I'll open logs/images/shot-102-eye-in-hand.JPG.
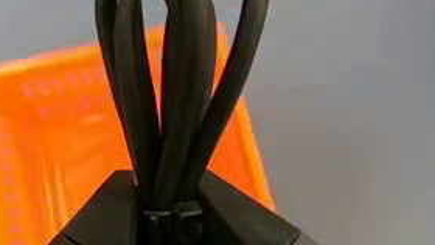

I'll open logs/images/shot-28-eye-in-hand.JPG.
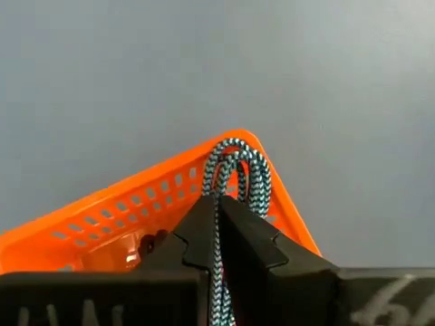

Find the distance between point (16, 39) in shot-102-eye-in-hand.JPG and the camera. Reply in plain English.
About 26.6 cm.
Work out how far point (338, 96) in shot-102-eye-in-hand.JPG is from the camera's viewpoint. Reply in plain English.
Depth: 26.6 cm.
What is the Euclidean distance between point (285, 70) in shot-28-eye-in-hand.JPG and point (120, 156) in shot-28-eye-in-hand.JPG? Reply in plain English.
Approximately 11.6 cm.
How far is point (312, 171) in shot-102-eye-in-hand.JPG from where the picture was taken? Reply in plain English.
Roughly 25.5 cm from the viewpoint.
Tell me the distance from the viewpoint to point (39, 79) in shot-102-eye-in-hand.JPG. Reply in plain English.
22.0 cm from the camera.
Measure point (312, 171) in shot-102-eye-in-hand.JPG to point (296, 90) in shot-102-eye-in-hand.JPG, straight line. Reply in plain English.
It comes to 4.1 cm.
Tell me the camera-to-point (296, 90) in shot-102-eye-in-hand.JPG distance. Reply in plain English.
About 26.5 cm.
